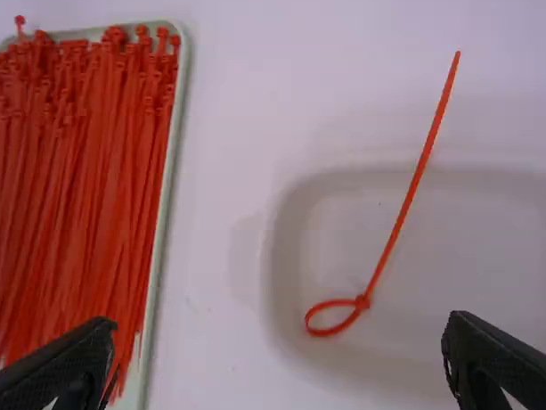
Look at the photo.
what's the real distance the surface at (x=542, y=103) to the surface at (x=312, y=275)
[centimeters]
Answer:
18.7 centimeters
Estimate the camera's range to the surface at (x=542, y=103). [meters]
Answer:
0.216 meters
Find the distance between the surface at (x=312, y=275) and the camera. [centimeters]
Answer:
25.6 centimeters
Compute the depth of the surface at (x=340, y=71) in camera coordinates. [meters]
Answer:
0.264 meters
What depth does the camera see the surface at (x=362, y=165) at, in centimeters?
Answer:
22.2 centimeters
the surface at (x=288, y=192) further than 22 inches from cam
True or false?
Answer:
False
